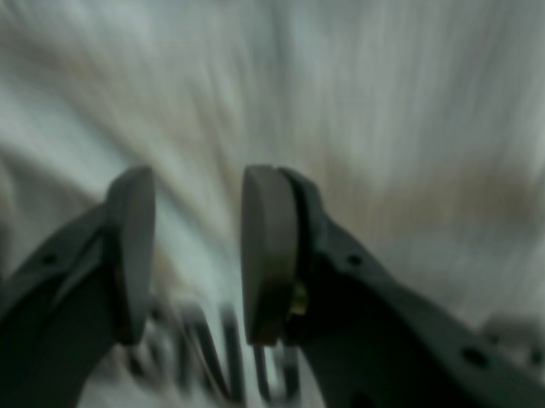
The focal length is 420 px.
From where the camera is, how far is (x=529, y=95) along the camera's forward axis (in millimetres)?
175

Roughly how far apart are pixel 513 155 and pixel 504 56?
0.038 meters

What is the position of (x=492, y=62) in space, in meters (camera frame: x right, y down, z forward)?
(0.083, -0.054, 0.177)

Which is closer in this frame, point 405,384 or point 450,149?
point 405,384

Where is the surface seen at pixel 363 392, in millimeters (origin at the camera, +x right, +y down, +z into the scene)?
(17, 35, 79)

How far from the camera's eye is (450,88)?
0.179 metres

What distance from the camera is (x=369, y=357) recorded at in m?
0.078

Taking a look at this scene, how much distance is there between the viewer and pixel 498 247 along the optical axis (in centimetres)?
17.9

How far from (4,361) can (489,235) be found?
17.5 cm

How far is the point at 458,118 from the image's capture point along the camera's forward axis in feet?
0.590

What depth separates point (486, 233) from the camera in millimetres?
180

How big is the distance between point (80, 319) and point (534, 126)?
0.176 meters

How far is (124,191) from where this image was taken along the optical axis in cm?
9.3

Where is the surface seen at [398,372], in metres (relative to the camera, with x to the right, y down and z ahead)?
(0.020, 0.027, 0.070)

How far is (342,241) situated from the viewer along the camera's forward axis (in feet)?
0.306

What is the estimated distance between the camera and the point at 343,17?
18.4cm

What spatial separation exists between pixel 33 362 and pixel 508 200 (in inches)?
6.92

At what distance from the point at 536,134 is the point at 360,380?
0.457 ft

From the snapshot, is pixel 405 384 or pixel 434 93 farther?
pixel 434 93

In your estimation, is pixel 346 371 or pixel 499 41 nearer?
pixel 346 371

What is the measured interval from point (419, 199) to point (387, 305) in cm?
11.9
